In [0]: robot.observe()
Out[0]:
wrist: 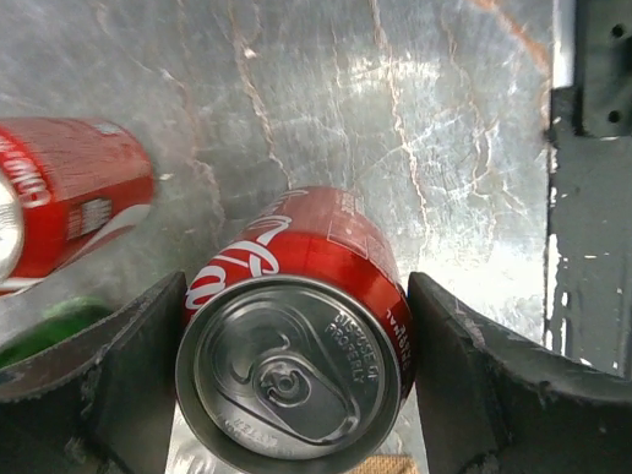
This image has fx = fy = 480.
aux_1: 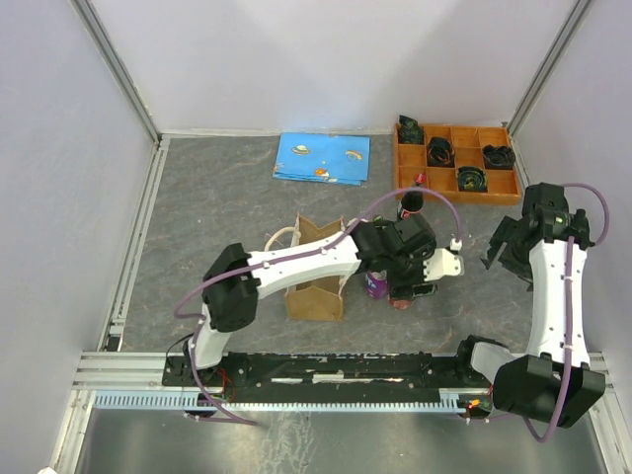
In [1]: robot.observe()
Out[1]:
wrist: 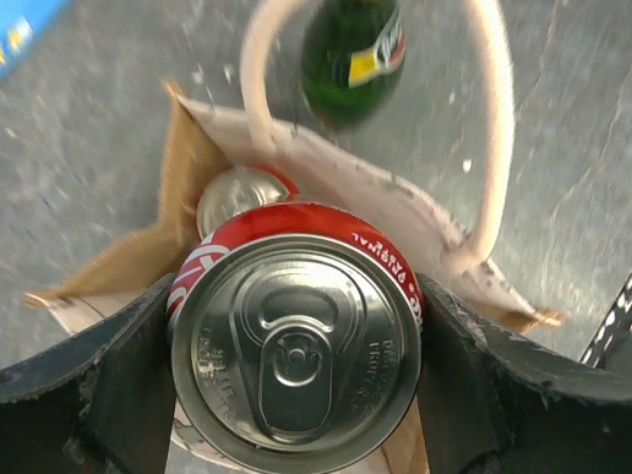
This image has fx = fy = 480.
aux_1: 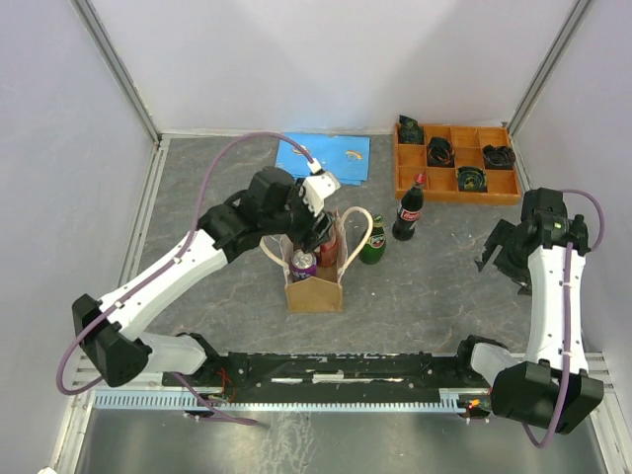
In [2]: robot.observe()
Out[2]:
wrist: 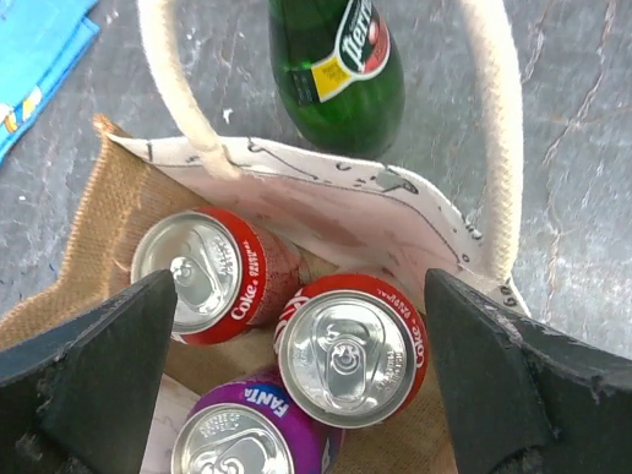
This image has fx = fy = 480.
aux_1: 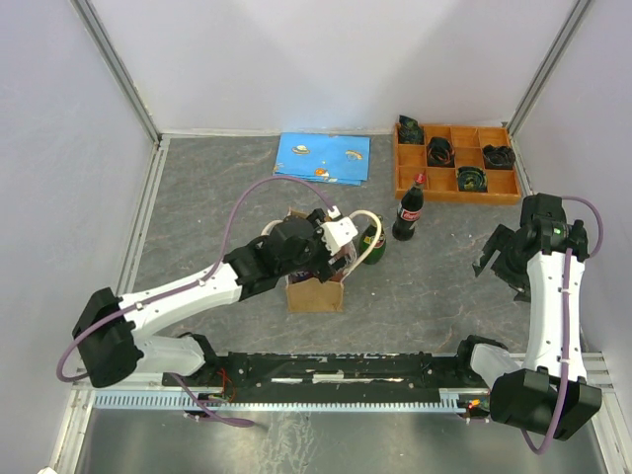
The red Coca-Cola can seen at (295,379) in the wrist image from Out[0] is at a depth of 11 cm.
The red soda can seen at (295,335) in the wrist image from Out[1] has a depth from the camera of 11 cm.
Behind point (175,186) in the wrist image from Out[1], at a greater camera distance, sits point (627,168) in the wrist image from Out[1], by 14 cm.
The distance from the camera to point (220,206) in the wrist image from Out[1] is 26 cm.
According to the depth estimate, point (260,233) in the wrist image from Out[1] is 11 cm from the camera.
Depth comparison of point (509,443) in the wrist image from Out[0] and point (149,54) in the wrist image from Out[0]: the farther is point (149,54) in the wrist image from Out[0].
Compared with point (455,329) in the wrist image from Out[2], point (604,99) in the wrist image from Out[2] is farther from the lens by 17 cm.
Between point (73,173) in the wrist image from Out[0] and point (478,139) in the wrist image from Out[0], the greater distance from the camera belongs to point (478,139) in the wrist image from Out[0].
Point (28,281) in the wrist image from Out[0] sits 16 cm from the camera.
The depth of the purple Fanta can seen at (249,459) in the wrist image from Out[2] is 19 cm.
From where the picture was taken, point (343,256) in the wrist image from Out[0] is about 12 cm away.
